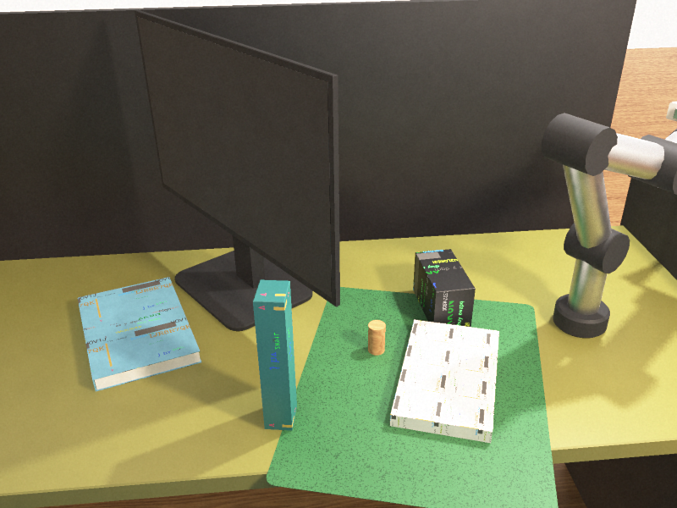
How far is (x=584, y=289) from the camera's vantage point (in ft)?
3.35

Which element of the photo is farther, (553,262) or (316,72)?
(553,262)

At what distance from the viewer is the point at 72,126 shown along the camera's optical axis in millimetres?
1320

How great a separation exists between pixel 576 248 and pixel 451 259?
0.20m

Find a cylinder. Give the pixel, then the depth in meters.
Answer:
[376,337], 0.998 meters

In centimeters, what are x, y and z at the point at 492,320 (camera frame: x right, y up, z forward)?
(25.2, -10.9, 108.9)

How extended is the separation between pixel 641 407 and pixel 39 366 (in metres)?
0.87

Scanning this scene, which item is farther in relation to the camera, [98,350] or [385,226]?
[385,226]

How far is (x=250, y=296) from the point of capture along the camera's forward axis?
3.733 ft

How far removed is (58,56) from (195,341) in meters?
0.64

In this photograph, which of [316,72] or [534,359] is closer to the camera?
[316,72]

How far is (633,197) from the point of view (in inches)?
51.89

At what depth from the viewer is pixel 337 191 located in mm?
858

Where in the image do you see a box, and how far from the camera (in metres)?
[443,288], 1.032 metres

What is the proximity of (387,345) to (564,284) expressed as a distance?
367 mm

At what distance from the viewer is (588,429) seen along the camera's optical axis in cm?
88.0

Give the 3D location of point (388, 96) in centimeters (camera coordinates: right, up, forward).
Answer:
(10.2, 31.9, 135.1)

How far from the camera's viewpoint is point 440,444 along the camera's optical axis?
2.818 ft

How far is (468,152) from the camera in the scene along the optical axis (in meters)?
1.43
